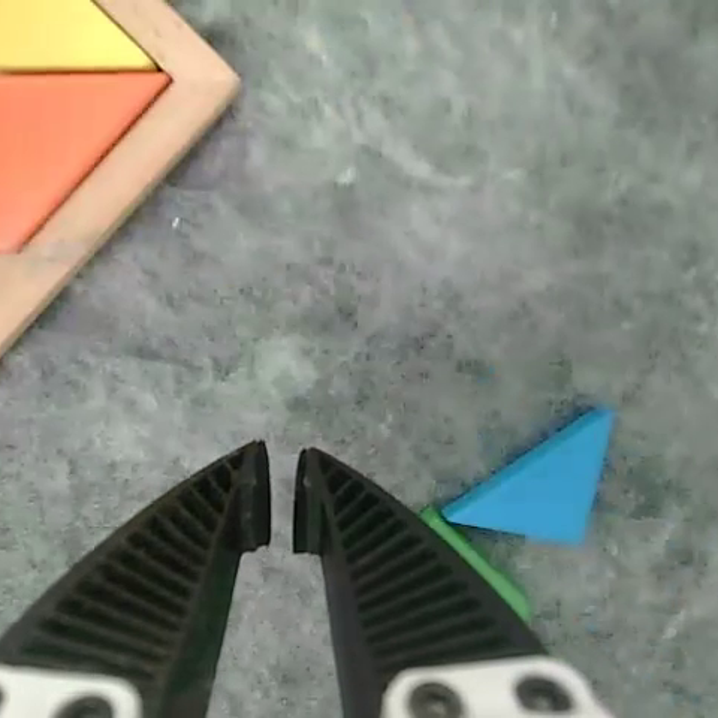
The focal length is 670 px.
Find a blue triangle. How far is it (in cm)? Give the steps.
Location: (540, 486)
Edge pixels: (521, 454), (578, 540)
Size in pixels = √((578 - 521)² + (540 - 454)²) = 103 px
Real size ≈ 2.5 cm
Depth = focal length × real size / size in pixels = 670 × 2.5 / 103 = 16.3 cm
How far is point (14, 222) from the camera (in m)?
0.139
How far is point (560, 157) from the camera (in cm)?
15.4
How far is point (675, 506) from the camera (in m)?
0.174
